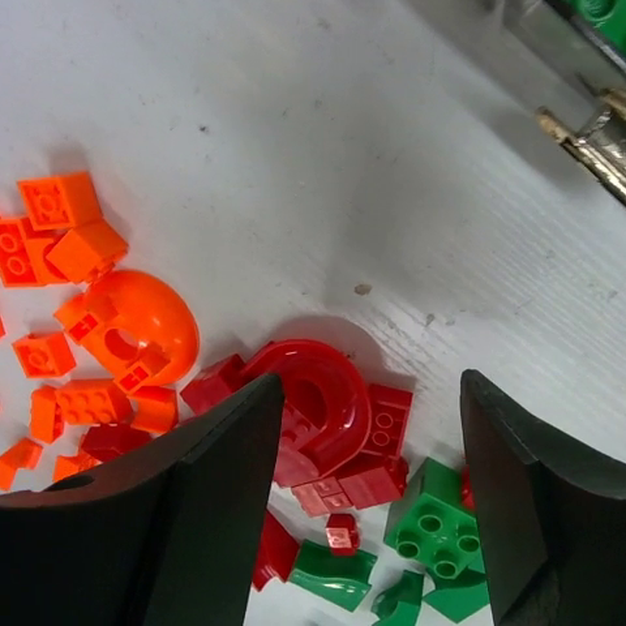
Please report the left/right offset of the dark green plastic brick at column 395, row 605 from the gripper. I need it in metres. Reply in plain English. -> With respect to the gripper tips, the lateral displacement of the dark green plastic brick at column 395, row 605 is 0.008 m right.
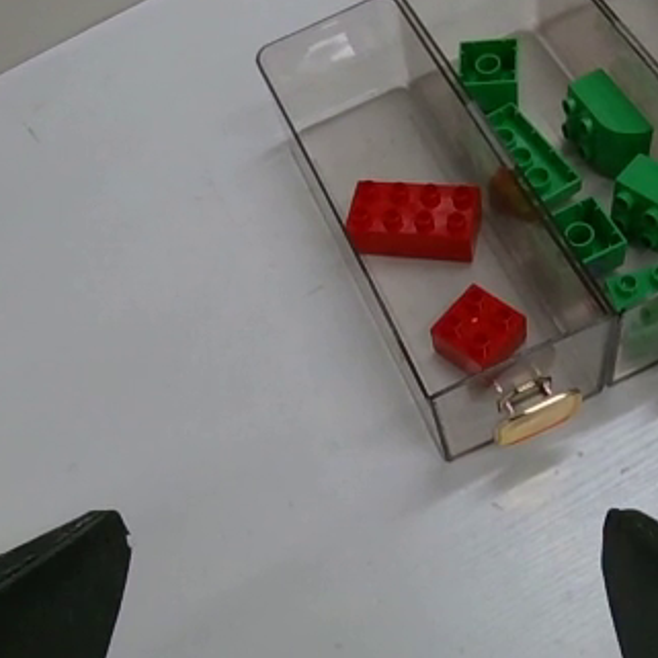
Please report the left/right offset of the dark green plastic brick at column 609, row 130 from the gripper. I need it in metres. Reply in plain English. -> With respect to the gripper tips, the lateral displacement of the dark green plastic brick at column 609, row 130 is 0.111 m right.
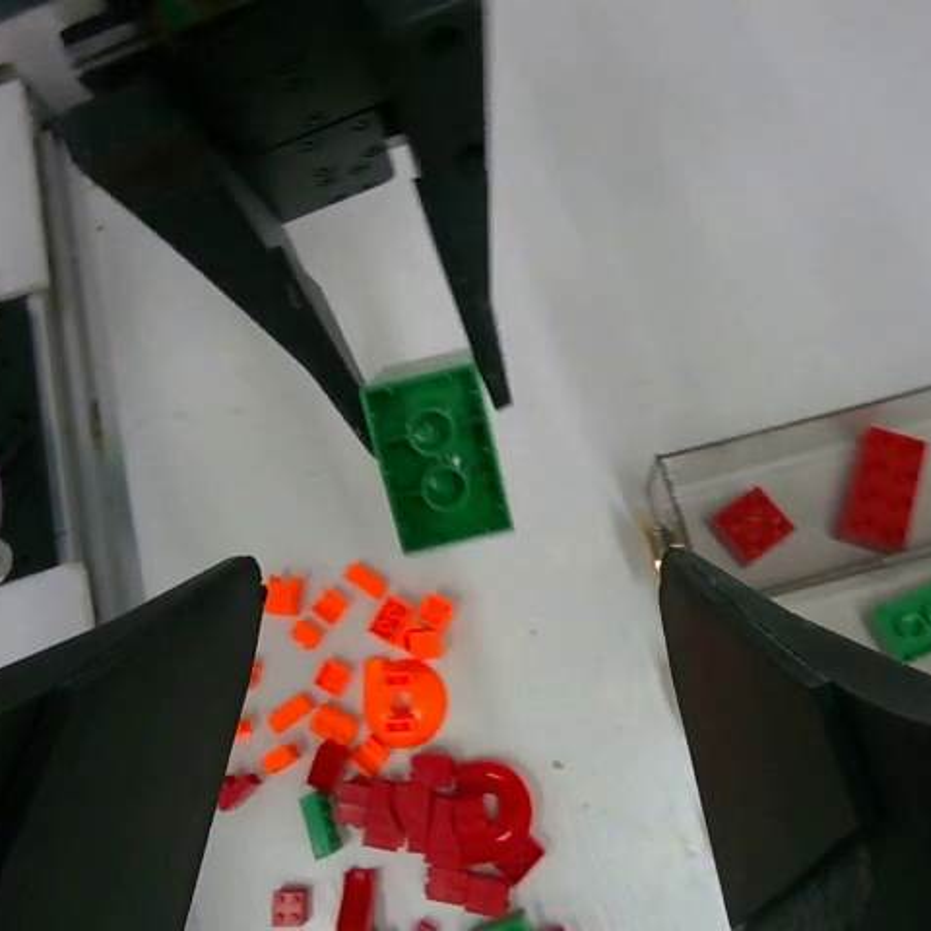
Please report the left/right offset of the dark green plastic brick at column 317, row 805 from the gripper. I need it in metres. Reply in plain English. -> With respect to the gripper tips, the lateral displacement of the dark green plastic brick at column 317, row 805 is 0.083 m left.
